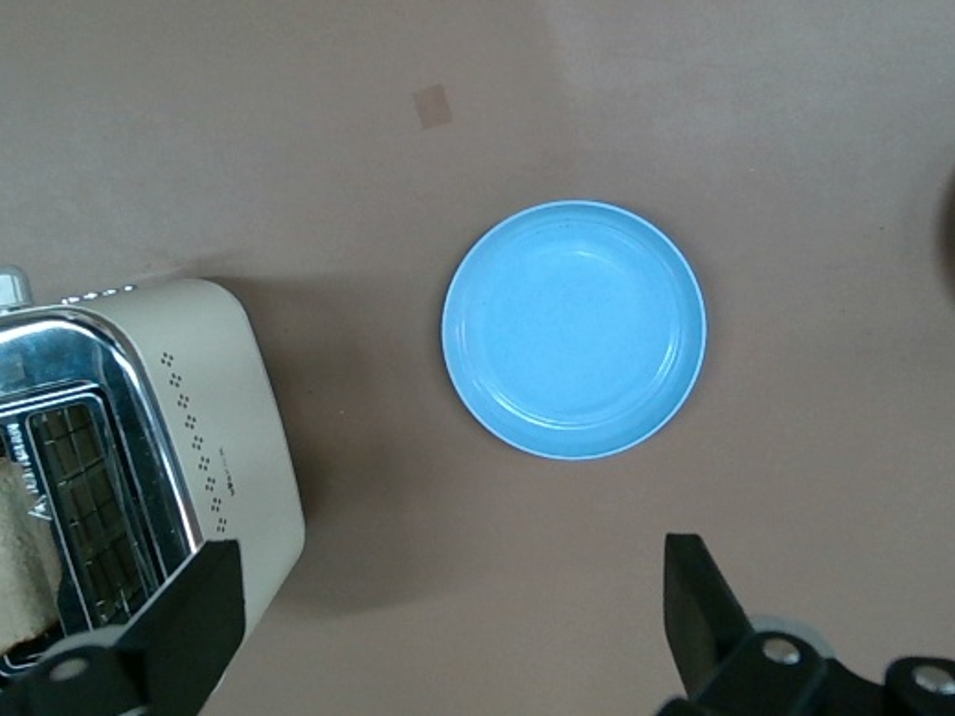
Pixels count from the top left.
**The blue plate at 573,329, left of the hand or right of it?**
right

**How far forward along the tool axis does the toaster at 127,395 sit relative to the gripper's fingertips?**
8.5 in

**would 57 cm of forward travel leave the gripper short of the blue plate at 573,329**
nope

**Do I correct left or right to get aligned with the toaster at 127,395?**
left

